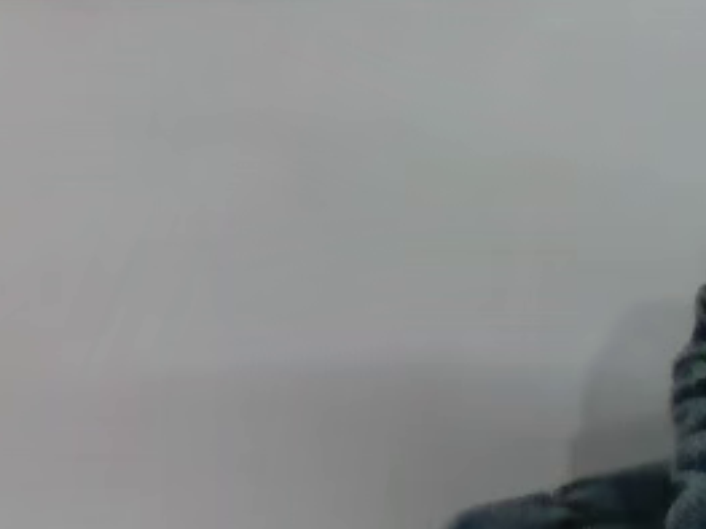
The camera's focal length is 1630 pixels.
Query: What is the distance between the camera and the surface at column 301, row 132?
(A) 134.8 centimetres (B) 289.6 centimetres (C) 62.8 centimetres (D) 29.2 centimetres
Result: D
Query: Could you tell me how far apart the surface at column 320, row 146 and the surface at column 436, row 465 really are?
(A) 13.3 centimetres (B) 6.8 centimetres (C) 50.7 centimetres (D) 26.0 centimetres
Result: B
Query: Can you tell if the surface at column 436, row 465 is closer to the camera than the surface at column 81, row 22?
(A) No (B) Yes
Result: B
